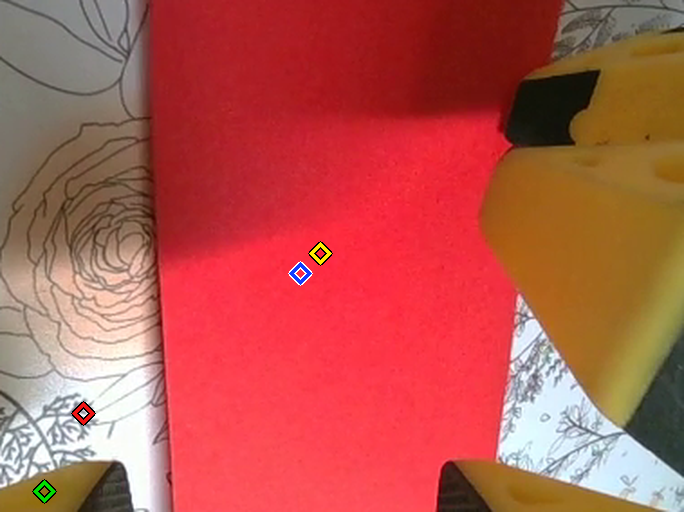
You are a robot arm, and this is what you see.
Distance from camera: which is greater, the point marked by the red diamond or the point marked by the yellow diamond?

the point marked by the yellow diamond

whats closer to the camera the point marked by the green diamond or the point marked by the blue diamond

The point marked by the green diamond is closer to the camera.

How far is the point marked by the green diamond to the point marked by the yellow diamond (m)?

Looks like 0.067 m.

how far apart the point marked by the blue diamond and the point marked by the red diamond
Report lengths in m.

It comes to 0.045 m.

